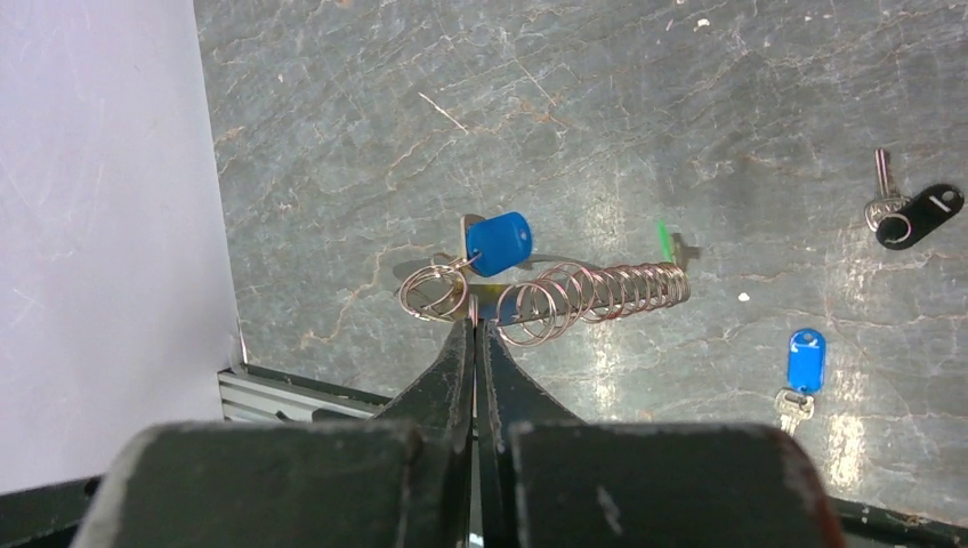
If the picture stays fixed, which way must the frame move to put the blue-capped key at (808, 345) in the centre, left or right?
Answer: Right
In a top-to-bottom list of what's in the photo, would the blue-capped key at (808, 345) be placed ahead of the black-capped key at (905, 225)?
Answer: No
